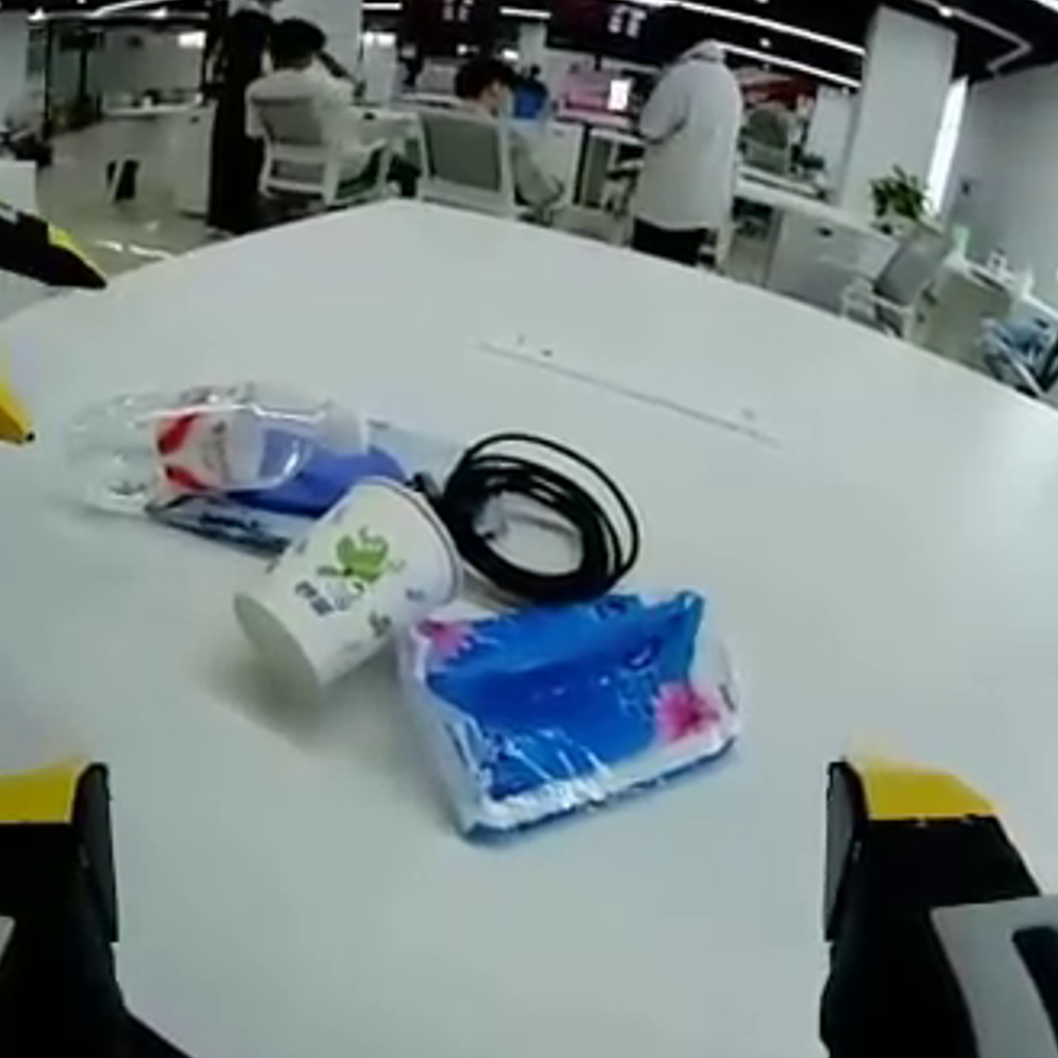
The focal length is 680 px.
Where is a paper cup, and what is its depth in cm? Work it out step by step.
Position in the image: (374, 564)
Endpoints: (262, 651), (437, 515)
Size in pixels = sqrt((437 - 262)^2 + (651 - 515)^2) = 222 px
Actual size ≈ 9.4 cm
Depth = focal length * actual size / size in pixels = 680 * 9.4 / 222 = 28.8 cm
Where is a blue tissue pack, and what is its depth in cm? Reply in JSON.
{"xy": [561, 709], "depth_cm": 26.4}
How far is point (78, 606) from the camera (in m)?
0.30
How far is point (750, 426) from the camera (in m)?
0.57
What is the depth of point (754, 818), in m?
0.24
